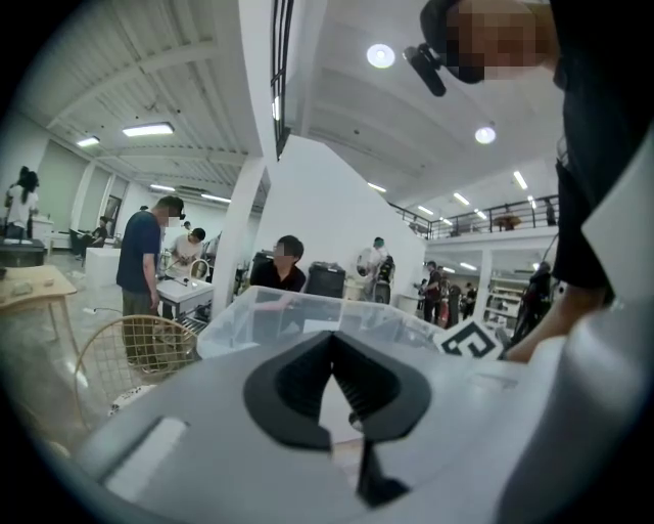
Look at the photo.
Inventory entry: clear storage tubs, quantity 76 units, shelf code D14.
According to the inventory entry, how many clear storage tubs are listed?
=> The entry lists 76 units of clear storage tubs.
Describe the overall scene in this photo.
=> A wide fisheye view shows a bright, white-walled indoor workspace with high ceilings and several people standing or sitting around tables. A black gripper is in the foreground, with a clear plastic container just beyond it. A person in dark clothing leans in from the right, and a railed upper level is visible in the background.
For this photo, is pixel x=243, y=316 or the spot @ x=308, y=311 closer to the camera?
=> Pixel x=243, y=316.
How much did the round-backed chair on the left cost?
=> Can't tell from the photo.
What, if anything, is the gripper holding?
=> The gripper doesn't appear to be holding anything.
